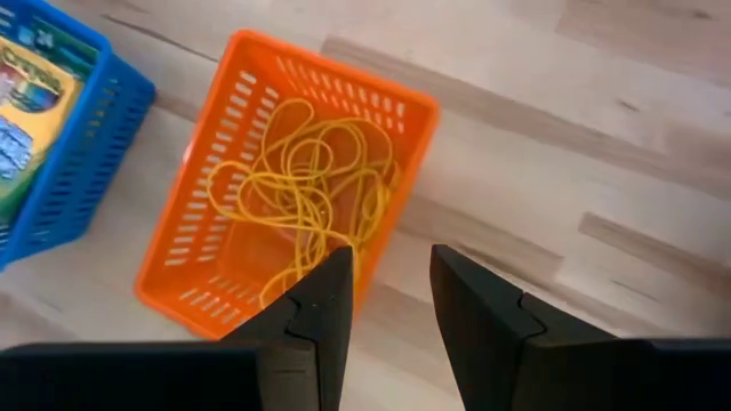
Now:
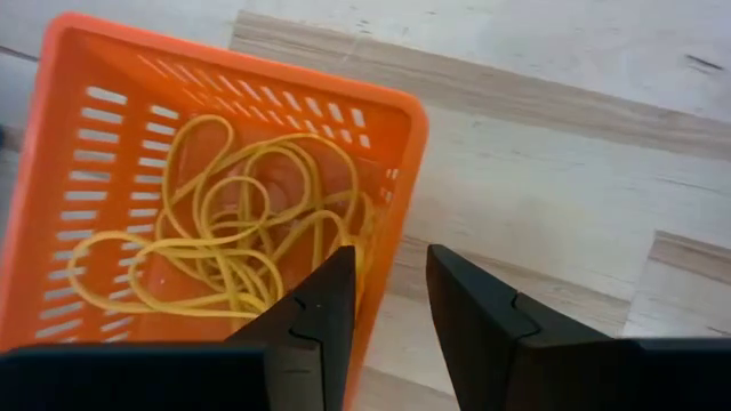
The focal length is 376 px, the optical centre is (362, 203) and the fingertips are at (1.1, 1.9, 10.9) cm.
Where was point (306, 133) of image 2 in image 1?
[362, 117]
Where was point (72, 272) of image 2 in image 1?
[208, 182]
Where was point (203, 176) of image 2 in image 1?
[291, 137]
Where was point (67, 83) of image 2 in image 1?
[233, 67]
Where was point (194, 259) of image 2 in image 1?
[275, 191]
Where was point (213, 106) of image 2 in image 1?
[303, 93]
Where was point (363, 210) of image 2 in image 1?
[393, 172]
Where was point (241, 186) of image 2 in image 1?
[315, 147]
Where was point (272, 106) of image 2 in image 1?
[347, 97]
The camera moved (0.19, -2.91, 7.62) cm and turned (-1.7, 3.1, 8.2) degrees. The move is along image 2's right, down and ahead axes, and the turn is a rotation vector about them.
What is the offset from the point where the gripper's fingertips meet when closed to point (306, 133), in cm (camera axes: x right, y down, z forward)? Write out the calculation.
Match in image 1: (362, 117)
Lens distortion: small
Without the rotation = (362, 117) rotated by (1.7, -3.1, -8.2) degrees = (328, 107)
Parallax in y = 107 - 133 = -26 px
Pixels from centre = 107 - 203 = -96 px
Depth = (focal length · move down - pixels from centre · move ahead) / parallax = (376 · (-2.91) - (-96) · 7.62) / (-26) = (-1094.16 - (-731.52)) / (-26) = -362.64 / (-26) = 13.9 cm
Right of the camera = (x - centre x) · depth / focal length = (306 - 362) · 13.9 / 376 = -2.1 cm
Down from the camera = (y - centre y) · depth / focal length = (133 - 203) · 13.9 / 376 = -2.6 cm
From the fingertips = (right, down, depth) - fingertips = (-2.1, -2.6, 13.9) - (1.1, 1.9, 10.9) = (-3.2, -4.5, 3.0) cm
Would closing now pinch that exact spot? no
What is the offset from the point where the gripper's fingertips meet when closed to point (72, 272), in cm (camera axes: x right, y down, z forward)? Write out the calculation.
Match in image 1: (208, 182)
Lens distortion: small
Without the rotation = (208, 182) rotated by (1.7, -3.1, -8.2) degrees = (181, 194)
Parallax in x = 181 - 72 = 109 px
Pixels from centre = 181 - 362 = -181 px
Depth = (focal length · move right - pixels from centre · move ahead) / parallax = (376 · 0.19 - (-181) · 7.62) / 109 = (71.44 - (-1379.22)) / 109 = 1450.66 / 109 = 13.3 cm
Right of the camera ≈ -10.4 cm
Down from the camera ≈ 2.5 cm
From the fingertips = (right, down, depth) - fingertips = (-10.4, 2.5, 13.3) - (1.1, 1.9, 10.9) = (-11.5, 0.6, 2.4) cm
Would closing now pinch that exact spot? no
